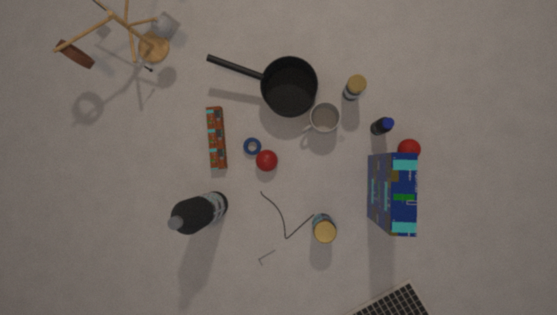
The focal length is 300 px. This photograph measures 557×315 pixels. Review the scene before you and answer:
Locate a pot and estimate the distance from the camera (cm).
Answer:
(282, 83), 96.4 cm

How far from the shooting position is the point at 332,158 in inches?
37.36

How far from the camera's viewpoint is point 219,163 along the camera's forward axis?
0.942m

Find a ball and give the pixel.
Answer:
(161, 26)

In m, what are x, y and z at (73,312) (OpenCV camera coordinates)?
(-0.695, 0.525, 1.013)

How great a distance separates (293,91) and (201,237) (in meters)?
0.564

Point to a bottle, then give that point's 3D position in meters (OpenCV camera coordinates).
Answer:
(197,212), at (-0.198, 0.135, 0.727)

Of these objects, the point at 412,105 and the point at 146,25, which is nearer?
the point at 412,105

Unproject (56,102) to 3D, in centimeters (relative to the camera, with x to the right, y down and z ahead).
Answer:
(-76.9, -19.2, 103.4)

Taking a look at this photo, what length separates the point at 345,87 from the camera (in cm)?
85.3

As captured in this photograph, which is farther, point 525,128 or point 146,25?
point 146,25

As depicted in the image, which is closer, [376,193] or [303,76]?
[376,193]

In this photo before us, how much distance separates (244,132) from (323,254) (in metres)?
0.464

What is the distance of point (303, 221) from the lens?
0.953 m

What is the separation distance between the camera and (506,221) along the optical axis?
0.901m

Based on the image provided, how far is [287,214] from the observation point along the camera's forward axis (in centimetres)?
95.8

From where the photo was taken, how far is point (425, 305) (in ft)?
2.960

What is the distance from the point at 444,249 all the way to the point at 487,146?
0.341 m

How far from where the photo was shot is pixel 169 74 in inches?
39.41

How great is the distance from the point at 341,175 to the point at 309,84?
308mm
